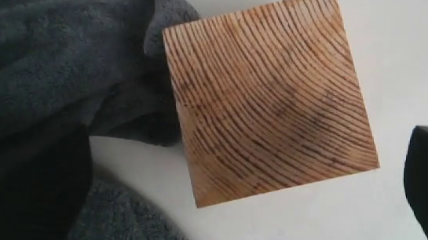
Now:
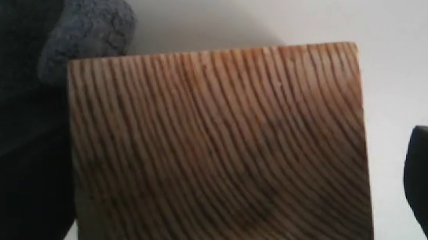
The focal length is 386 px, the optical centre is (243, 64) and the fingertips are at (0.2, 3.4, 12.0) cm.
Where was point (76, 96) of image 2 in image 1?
[169, 49]
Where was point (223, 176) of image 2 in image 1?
[260, 85]
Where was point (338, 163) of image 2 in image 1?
[334, 67]
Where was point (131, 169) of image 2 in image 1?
[205, 86]
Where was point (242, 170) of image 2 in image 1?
[272, 80]
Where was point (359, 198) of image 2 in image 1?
[350, 87]
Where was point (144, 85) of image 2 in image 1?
[206, 36]
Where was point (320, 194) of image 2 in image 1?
[324, 88]
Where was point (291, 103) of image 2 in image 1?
[296, 34]
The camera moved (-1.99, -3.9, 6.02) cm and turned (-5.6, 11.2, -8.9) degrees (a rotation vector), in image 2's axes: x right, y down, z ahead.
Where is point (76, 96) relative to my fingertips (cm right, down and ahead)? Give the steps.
Match in image 1: (169, 49)
Lens distortion: small
With the camera's turn undone = (169, 49) rotated by (5.6, -11.2, 8.9) degrees = (92, -9)
Shift in y = -9 - 96 = -105 px
Pixels from centre = -9 - 64 = -73 px
Depth = (focal length × move down - pixels from centre × move ahead) / shift = (386 × (-3.9) - (-73) × 6.02) / (-105) = (-1505.4 - (-439.46)) / (-105) = -1065.94 / (-105) = 10.2 cm
Right of the camera = (x - centre x) × depth / focal length = (76 - 243) × 10.2 / 386 = -4.4 cm
Down from the camera = (y - centre y) × depth / focal length = (96 - 64) × 10.2 / 386 = 0.8 cm
Offset = (right, down, depth) - fingertips = (-4.4, 0.8, 10.2) - (0.2, 3.4, 12.0) = (-4.6, -2.6, -1.8) cm
Between the fingers? no
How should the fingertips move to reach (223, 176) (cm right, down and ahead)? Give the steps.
Match in image 1: (260, 85)
Lens distortion: small
With the camera's turn undone = (260, 85) rotated by (5.6, -11.2, 8.9) degrees = (184, 44)
Shift in y = 44 - 176 = -132 px
Pixels from centre = 44 - 64 = -20 px
Depth = (focal length × move down - pixels from centre × move ahead) / shift = (386 × (-3.9) - (-20) × 6.02) / (-132) = (-1505.4 - (-120.4)) / (-132) = -1385 / (-132) = 10.5 cm
Right of the camera = (x - centre x) × depth / focal length = (223 - 243) × 10.5 / 386 = -0.5 cm
Down from the camera = (y - centre y) × depth / focal length = (176 - 64) × 10.5 / 386 = 3.0 cm
Offset = (right, down, depth) - fingertips = (-0.5, 3.0, 10.5) - (0.2, 3.4, 12.0) = (-0.7, -0.4, -1.5) cm
Between the fingers? yes
